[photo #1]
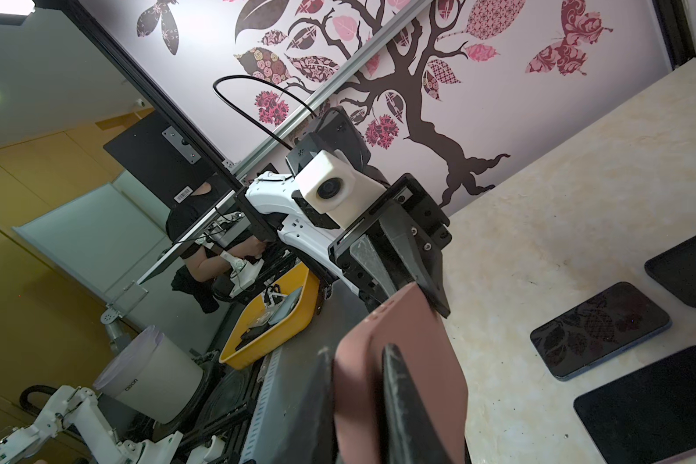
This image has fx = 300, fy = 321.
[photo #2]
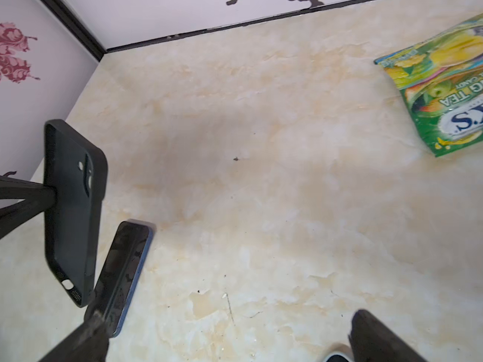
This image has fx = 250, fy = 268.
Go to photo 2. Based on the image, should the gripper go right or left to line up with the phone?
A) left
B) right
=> A
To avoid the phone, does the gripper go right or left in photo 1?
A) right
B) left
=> B
